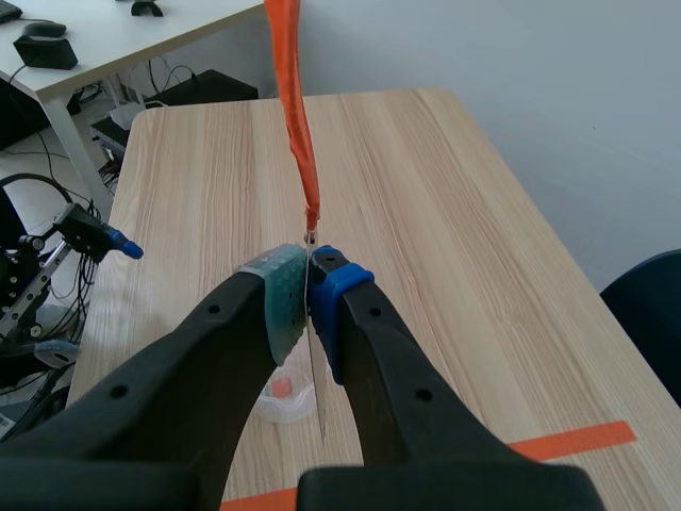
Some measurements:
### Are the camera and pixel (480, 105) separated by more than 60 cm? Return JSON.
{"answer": true}

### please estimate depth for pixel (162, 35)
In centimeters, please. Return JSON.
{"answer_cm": 94.7}

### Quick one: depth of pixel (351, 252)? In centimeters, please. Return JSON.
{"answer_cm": 54.2}

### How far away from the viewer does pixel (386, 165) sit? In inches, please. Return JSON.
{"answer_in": 26.0}

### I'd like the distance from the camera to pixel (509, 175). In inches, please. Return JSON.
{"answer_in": 25.7}

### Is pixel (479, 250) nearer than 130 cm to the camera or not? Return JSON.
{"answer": true}

